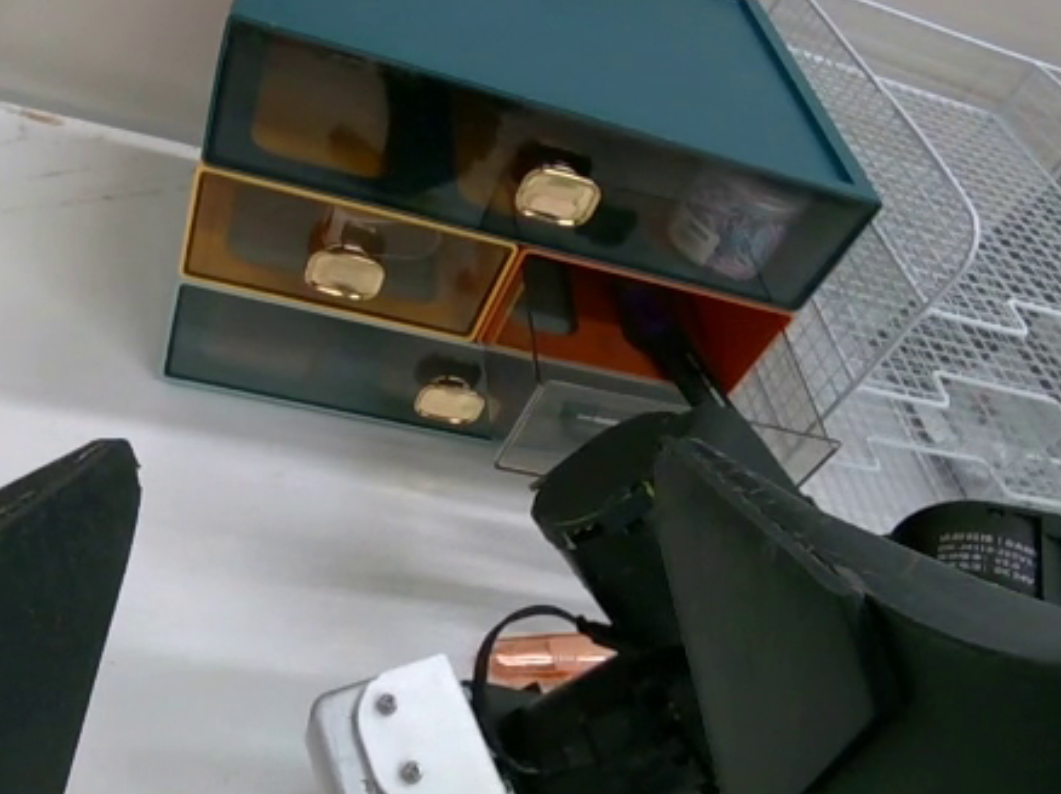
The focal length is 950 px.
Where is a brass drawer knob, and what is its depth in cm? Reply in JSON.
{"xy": [560, 197], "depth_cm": 45.3}
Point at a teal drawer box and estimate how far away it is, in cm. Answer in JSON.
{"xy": [444, 61], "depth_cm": 42.7}
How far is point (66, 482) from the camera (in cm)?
12.2
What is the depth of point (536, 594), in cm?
52.7
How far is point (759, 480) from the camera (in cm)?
11.9
